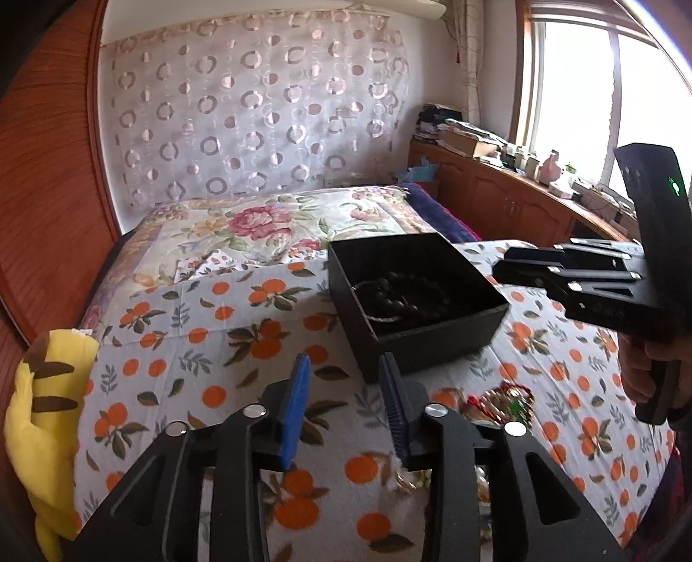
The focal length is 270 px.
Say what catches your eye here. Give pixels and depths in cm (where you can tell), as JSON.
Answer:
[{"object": "black box", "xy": [433, 346], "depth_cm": 18.5}, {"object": "cluttered wooden cabinet", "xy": [498, 195], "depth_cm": 130.9}, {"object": "silver bangle", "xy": [372, 318]}, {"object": "floral quilt", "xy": [268, 221], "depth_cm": 101.8}, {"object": "dark bead bracelet", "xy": [402, 294]}, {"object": "yellow plush toy", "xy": [48, 415]}]

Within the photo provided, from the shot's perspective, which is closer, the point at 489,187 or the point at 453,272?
the point at 453,272

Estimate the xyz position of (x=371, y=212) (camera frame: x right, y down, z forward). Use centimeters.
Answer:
(11.2, -36.1, 112.7)

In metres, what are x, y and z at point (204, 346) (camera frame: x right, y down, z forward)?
(-0.130, 0.048, 0.217)

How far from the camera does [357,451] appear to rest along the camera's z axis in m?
0.158

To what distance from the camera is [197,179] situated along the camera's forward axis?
161.5 cm

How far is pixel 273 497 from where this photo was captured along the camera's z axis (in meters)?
0.128

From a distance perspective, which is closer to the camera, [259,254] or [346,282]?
[346,282]

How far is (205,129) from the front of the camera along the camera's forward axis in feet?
4.622

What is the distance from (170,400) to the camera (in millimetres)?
171

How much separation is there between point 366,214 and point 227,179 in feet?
4.115

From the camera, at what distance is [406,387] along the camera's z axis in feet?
0.288

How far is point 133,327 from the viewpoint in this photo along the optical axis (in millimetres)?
223

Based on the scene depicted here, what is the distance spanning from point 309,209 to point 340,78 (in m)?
1.258

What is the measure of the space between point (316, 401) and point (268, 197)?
121.2cm

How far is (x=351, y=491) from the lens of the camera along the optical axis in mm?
135

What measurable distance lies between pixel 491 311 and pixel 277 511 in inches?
8.17

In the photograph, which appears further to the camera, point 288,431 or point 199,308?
point 199,308
